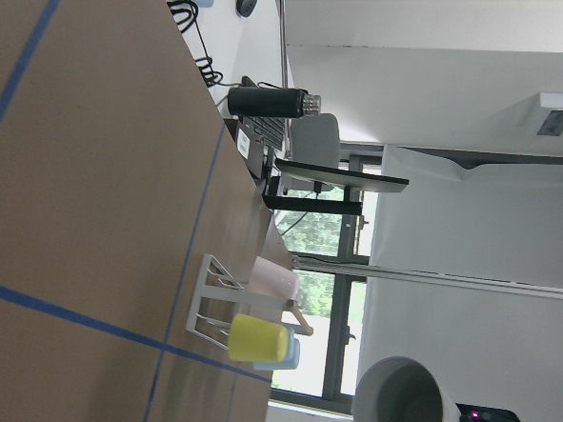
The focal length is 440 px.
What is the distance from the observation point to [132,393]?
1.744 feet

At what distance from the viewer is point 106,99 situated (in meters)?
0.457

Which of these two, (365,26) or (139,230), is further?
(365,26)

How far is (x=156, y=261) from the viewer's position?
566 millimetres

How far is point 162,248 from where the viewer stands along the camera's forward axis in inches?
22.82

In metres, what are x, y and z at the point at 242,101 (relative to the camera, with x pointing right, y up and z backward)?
(-0.090, 0.252, -1.017)

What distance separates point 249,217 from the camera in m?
0.885

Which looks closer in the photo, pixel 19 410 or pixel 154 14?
pixel 19 410

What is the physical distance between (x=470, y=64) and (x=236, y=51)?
1638mm

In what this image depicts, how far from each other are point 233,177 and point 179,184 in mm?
196

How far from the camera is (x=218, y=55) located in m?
0.946

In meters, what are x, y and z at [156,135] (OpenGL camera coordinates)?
(-0.155, 0.093, -0.549)

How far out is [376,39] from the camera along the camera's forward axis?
2250mm

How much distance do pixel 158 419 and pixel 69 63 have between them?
0.455m

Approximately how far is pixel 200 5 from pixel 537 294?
4.026 feet

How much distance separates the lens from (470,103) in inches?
98.74

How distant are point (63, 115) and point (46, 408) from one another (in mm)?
266

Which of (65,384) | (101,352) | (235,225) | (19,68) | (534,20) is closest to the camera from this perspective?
(19,68)

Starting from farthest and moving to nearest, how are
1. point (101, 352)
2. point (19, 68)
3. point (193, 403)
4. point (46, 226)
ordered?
point (193, 403), point (101, 352), point (46, 226), point (19, 68)

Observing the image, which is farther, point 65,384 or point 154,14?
point 154,14

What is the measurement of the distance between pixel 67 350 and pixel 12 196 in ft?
0.525

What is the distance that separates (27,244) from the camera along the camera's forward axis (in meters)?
0.372

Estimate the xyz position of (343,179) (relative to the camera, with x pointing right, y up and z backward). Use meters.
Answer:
(0.147, 0.075, -1.049)
